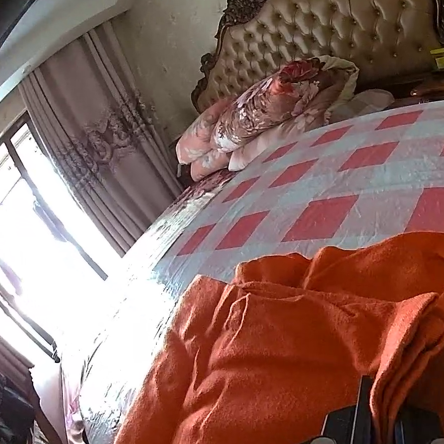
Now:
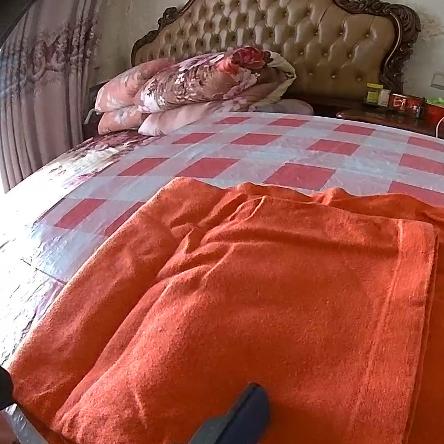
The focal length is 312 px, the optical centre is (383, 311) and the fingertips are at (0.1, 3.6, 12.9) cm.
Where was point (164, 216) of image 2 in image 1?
[180, 327]
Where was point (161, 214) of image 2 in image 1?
[178, 324]
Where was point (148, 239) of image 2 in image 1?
[168, 364]
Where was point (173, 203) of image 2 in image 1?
[185, 310]
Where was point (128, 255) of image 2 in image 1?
[156, 384]
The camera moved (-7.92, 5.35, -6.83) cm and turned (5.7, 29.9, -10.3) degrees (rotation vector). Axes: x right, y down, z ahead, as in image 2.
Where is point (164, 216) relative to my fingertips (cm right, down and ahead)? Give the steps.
In image 1: (180, 327)
Lens distortion: large, but it mostly cancels out here
Corrected for the turn = (180, 327) rotated by (-5.7, -29.9, 10.3) degrees = (-234, 295)
Parallax in x = -234 − 164 = -398 px
Pixels from centre = -234 − 383 = -617 px
Depth = (focal length × move right − pixels from centre × move ahead) ÷ parallax = (312 × (-7.92) − (-617) × (-6.83)) ÷ (-398) = (-2471.04 − 4214.11) ÷ (-398) = -6685.15 ÷ (-398) = 16.8 cm
Right of the camera ≈ -15.1 cm
Down from the camera ≈ -6.5 cm
From the fingertips = (right, down, depth) − fingertips = (-15.1, -6.5, 16.8) − (0.1, 3.6, 12.9) = (-15.2, -10.1, 3.9) cm
Between the fingers? no
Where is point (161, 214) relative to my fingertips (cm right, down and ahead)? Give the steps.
In image 1: (178, 324)
Lens distortion: large, but it mostly cancels out here
Corrected for the turn = (178, 324) rotated by (-5.7, -29.9, 10.3) degrees = (-238, 288)
Parallax in x = -238 − 161 = -399 px
Pixels from centre = -238 − 383 = -621 px
Depth = (focal length × move right − pixels from centre × move ahead) ÷ parallax = (312 × (-7.92) − (-621) × (-6.83)) ÷ (-399) = (-2471.04 − 4241.43) ÷ (-399) = -6712.47 ÷ (-399) = 16.8 cm
Right of the camera ≈ -15.4 cm
Down from the camera ≈ -6.8 cm
From the fingertips = (right, down, depth) − fingertips = (-15.4, -6.8, 16.8) − (0.1, 3.6, 12.9) = (-15.5, -10.4, 3.9) cm
Between the fingers? no
